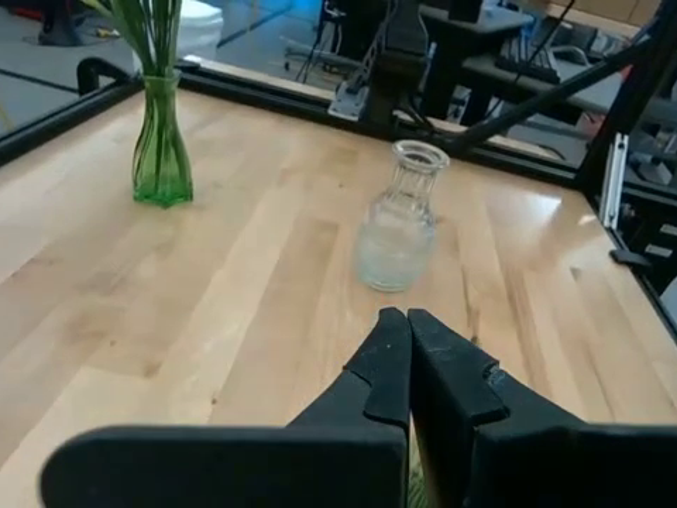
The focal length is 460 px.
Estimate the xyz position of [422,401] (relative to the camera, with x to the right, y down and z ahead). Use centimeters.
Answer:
(1.6, 2.7, 8.4)

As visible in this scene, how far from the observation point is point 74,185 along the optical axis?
1.568 feet

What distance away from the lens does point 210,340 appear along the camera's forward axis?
1.151 ft

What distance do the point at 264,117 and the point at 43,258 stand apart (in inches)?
16.42

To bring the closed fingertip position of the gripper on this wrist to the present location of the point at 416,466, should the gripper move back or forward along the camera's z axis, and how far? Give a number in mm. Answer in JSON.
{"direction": "forward", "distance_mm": 187}

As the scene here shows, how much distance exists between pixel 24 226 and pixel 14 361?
0.515 ft

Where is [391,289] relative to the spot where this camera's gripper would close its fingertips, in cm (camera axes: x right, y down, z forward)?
(3.6, 1.5, 33.2)

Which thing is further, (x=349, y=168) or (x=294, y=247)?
(x=349, y=168)

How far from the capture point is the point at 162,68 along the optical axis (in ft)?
1.36

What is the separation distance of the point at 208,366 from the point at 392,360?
0.28m

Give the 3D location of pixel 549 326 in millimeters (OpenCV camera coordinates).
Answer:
(210, 72, 441)

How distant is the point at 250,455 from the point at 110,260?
0.41 meters

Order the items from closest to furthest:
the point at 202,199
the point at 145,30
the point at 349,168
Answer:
the point at 145,30
the point at 202,199
the point at 349,168

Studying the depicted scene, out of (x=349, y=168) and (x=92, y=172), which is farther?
(x=349, y=168)

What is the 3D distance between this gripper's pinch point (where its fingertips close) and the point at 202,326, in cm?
28.2

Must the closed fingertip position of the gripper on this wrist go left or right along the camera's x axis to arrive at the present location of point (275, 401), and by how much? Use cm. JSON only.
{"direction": "left", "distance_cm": 5.9}

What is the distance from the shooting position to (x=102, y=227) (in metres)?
0.43

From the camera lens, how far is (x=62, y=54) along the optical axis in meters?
3.10

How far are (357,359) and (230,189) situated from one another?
47.8 cm

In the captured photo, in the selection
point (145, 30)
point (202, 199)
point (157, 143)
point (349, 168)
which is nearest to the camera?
point (145, 30)

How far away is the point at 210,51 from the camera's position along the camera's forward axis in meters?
2.41

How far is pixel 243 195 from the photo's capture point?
52.7cm

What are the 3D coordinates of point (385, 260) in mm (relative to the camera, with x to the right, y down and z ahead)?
(44, 6, 421)

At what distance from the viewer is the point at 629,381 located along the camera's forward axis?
1.309 ft

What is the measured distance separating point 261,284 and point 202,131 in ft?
1.05

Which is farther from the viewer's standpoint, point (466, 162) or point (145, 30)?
point (466, 162)

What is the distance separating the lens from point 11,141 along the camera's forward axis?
0.49 meters
